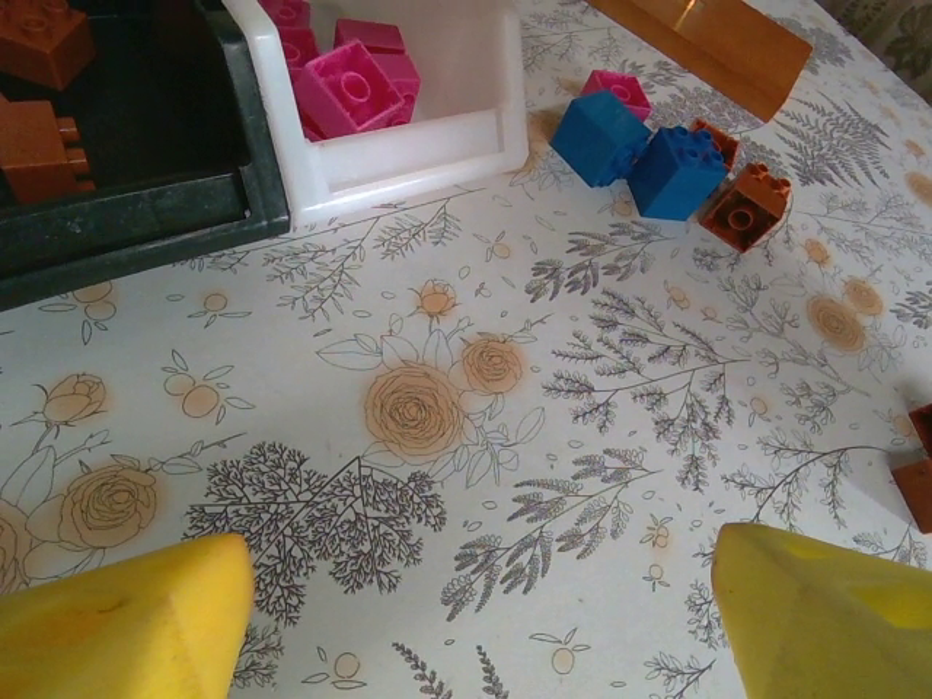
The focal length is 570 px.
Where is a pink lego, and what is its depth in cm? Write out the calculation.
Position in the image: (622, 86)
Opposite edges: (589, 76), (648, 103)
Span in the image = √((648 - 589)² + (103 - 76)²) = 65 px
Real span ≈ 4.0 cm
Distance from the camera = focal length × real span / span in the image = 570 × 4.0 / 65 = 35.1 cm
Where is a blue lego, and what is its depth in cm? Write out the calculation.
Position in the image: (600, 137)
Opposite edges: (568, 108), (631, 169)
Span in the image = √((631 - 568)² + (169 - 108)²) = 88 px
Real span ≈ 4.9 cm
Distance from the camera = focal length × real span / span in the image = 570 × 4.9 / 88 = 31.7 cm
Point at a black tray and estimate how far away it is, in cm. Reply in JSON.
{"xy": [166, 109], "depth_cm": 25.6}
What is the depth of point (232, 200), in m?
0.202
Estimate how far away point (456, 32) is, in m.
0.266
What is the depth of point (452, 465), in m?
0.218
